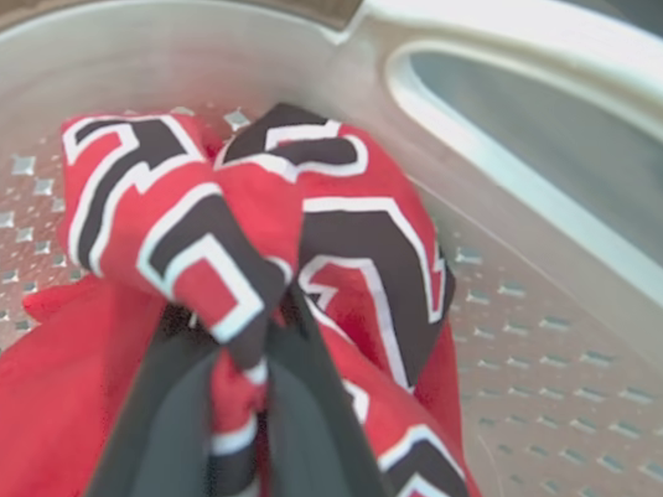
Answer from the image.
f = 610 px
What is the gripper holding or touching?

The gripper appears to be pinching a red, black and white patterned cloth.

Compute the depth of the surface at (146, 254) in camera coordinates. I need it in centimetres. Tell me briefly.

7.6 cm or so.

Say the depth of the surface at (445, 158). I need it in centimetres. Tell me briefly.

It's 12.4 cm away.

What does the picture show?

A red cloth with a bold black and white pattern lies bunched up in a pale plastic basket, with dark gripper fingers at the bottom.

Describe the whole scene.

The camera looks down into a pale, translucent plastic basket with small diamond-shaped holes and a large handle opening at the upper right. Inside is a crumpled red fabric item with black shapes outlined in white. Blurry dark gripper fingers reach in from the bottom, around a fold of the fabric.

